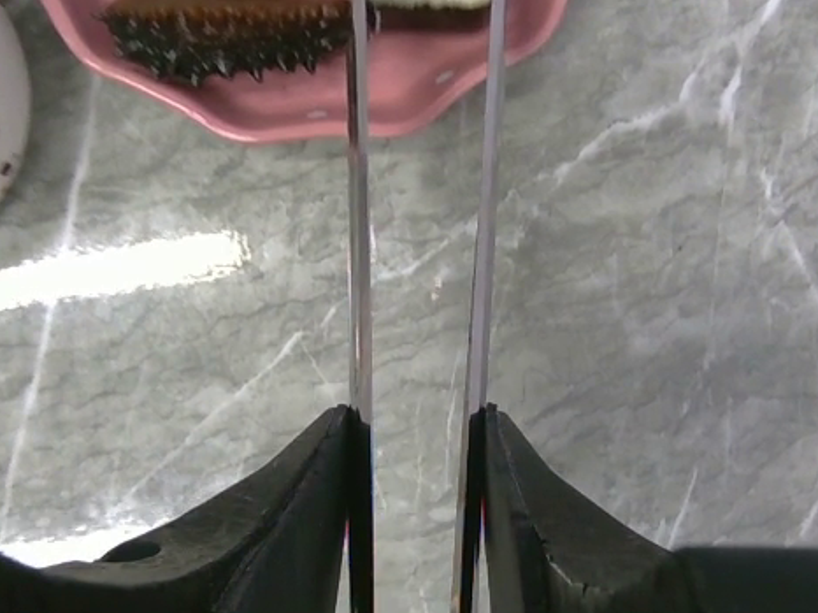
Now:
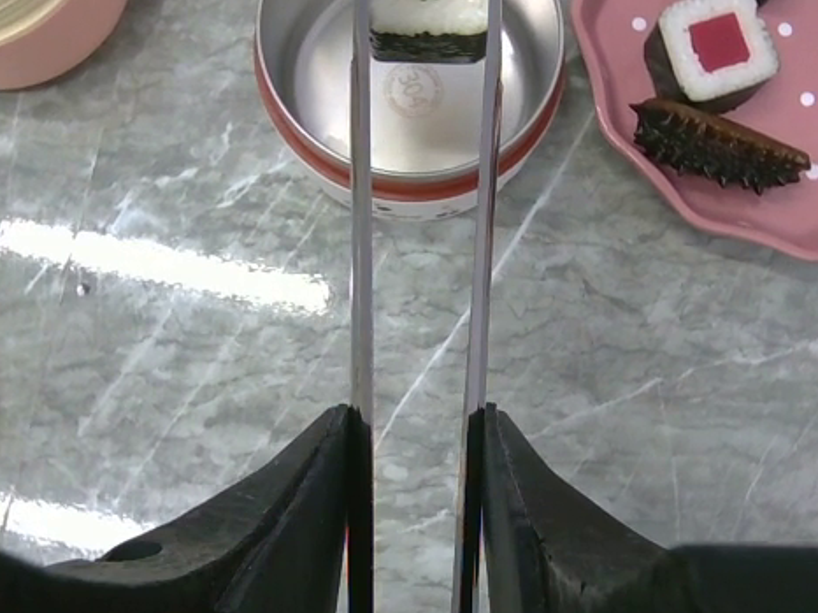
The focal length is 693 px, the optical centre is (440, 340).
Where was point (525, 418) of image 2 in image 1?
[162, 434]
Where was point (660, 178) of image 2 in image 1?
[178, 96]
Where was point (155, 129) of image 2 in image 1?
out of view
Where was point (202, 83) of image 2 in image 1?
out of view
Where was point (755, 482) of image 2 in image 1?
[452, 410]
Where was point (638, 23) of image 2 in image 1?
out of view
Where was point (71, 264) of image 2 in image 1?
out of view
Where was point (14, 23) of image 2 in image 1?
out of view
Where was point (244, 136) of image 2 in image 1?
out of view
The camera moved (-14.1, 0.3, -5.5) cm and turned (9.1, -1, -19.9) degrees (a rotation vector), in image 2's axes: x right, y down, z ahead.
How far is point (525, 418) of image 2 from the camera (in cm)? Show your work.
Match in image 1: (162, 434)
Lens distortion: small
Corrected for the turn = (162, 434) rotated by (-9.1, 1, 19.9) degrees = (135, 444)
Parallax in x = 135 − 525 = -390 px
Pixels from centre = 135 − 440 = -305 px
Depth = (focal length × move right − pixels from centre × move ahead) ÷ parallax = (693 × (-14.1) − (-305) × (-5.5)) ÷ (-390) = (-9771.3 − 1677.5) ÷ (-390) = -11448.8 ÷ (-390) = 29.4 cm
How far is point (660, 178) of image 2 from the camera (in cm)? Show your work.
Match in image 1: (178, 96)
Lens distortion: small
Corrected for the turn = (178, 96) rotated by (-9.1, 1, 19.9) degrees = (279, 146)
Parallax in x = 279 − 660 = -381 px
Pixels from centre = 279 − 440 = -161 px
Depth = (focal length × move right − pixels from centre × move ahead) ÷ parallax = (693 × (-14.1) − (-161) × (-5.5)) ÷ (-381) = (-9771.3 − 885.5) ÷ (-381) = -10656.8 ÷ (-381) = 28.0 cm
